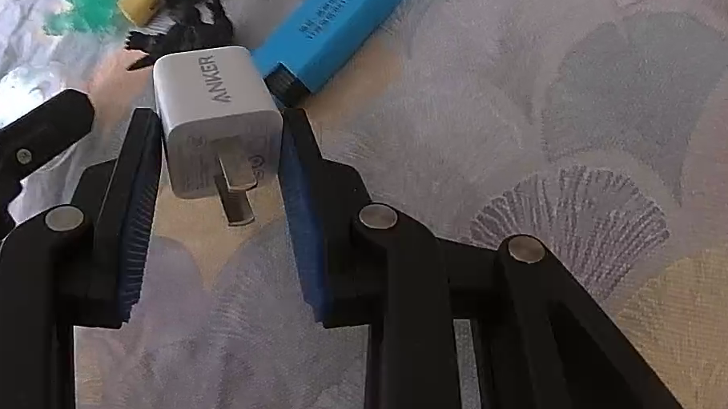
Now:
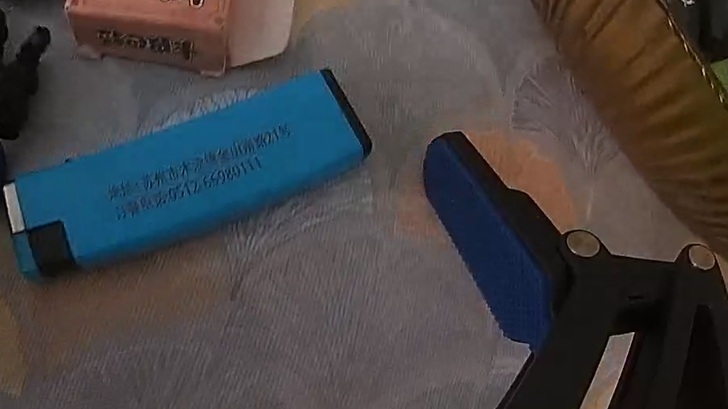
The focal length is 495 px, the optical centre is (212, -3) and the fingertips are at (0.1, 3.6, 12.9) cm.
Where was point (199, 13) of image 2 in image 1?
out of view
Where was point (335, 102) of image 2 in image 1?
out of view
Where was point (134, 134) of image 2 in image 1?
[302, 2]
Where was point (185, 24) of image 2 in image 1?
out of view
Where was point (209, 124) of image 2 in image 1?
out of view
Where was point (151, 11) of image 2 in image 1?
out of view
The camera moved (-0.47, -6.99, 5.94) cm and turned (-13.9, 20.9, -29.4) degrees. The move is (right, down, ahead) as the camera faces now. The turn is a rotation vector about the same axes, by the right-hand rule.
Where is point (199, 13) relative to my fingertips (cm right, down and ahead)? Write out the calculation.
In image 1: out of view, so can't triangulate
Estimated depth ≈ 11.5 cm
Right of the camera = (x − centre x) × depth ÷ focal length = (199 − 212) × 11.5 ÷ 495 = -0.3 cm
Down from the camera = (y − centre y) × depth ÷ focal length = (13 − (-3)) × 11.5 ÷ 495 = 0.4 cm
Offset = (right, down, depth) − fingertips = (-0.3, 0.4, 11.5) − (0.1, 3.6, 12.9) = (-0.4, -3.2, -1.4) cm
Between the fingers? no
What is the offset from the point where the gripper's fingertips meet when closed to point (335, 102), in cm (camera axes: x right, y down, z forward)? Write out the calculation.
In image 1: out of view, so can't triangulate
Estimated depth ≈ 11.0 cm
Right of the camera = (x − centre x) × depth ÷ focal length = (335 − 212) × 11.0 ÷ 495 = 2.7 cm
Down from the camera = (y − centre y) × depth ÷ focal length = (102 − (-3)) × 11.0 ÷ 495 = 2.3 cm
Offset = (right, down, depth) − fingertips = (2.7, 2.3, 11.0) − (0.1, 3.6, 12.9) = (2.6, -1.3, -1.9) cm
Between the fingers? maybe
